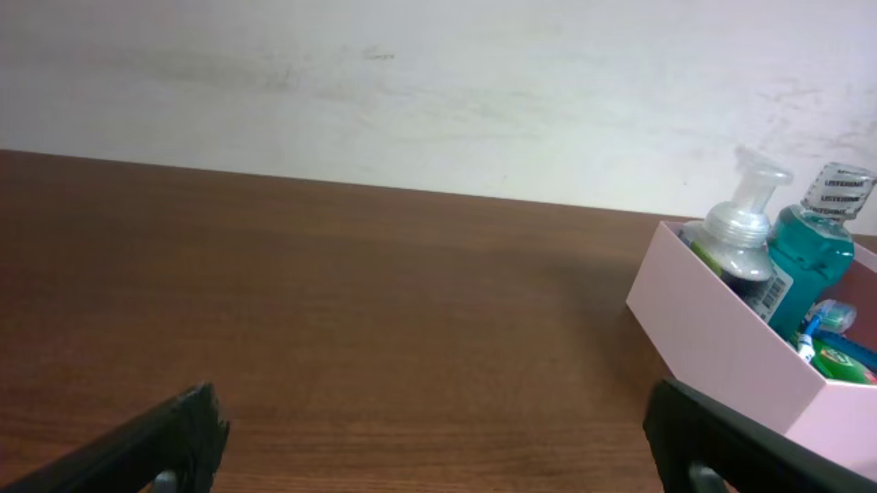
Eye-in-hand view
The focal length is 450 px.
### What's the forward offset of the mouthwash bottle located at (811, 244) from the fingertips along the tool axis? Round it.
0.21 m

### Is the mouthwash bottle located at (811, 244) to your left, gripper-wise? Write 1 for yes and 0 for no.
0

